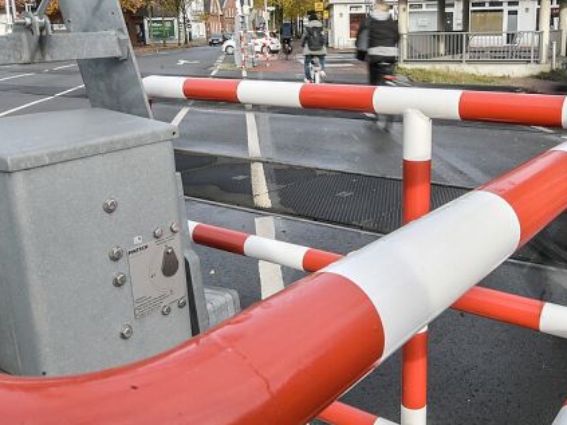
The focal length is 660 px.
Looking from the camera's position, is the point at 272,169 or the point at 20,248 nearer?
the point at 20,248

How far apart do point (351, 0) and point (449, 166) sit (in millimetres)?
40723

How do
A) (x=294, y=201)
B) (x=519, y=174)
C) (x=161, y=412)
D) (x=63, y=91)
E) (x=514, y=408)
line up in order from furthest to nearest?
1. (x=63, y=91)
2. (x=294, y=201)
3. (x=514, y=408)
4. (x=519, y=174)
5. (x=161, y=412)

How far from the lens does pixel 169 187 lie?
164cm

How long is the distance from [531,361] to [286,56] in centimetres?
3513

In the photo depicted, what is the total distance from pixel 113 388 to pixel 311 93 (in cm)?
183

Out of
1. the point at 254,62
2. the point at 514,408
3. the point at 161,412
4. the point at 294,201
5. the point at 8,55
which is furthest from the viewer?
the point at 254,62

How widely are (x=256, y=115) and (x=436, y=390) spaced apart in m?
5.75

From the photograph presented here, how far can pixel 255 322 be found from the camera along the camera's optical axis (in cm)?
56

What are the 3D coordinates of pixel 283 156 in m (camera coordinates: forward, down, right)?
(9.04, -0.78, 0.03)

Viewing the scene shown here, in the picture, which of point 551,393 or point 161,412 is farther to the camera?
point 551,393

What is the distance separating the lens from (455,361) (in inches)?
142

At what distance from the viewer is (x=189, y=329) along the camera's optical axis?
72.2 inches

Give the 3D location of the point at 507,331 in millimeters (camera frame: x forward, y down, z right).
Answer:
(3884, 717, 1353)

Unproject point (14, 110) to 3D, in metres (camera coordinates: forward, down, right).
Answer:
(15.18, -2.27, -5.86)

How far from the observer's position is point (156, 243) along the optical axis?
164cm

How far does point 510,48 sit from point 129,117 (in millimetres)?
24468

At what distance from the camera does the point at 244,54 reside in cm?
2675

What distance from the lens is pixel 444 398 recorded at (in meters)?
3.26

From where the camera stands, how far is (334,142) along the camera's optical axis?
973cm

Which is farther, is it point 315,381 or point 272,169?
point 272,169

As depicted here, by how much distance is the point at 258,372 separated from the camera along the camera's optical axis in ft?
1.74

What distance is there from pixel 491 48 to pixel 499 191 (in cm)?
2528
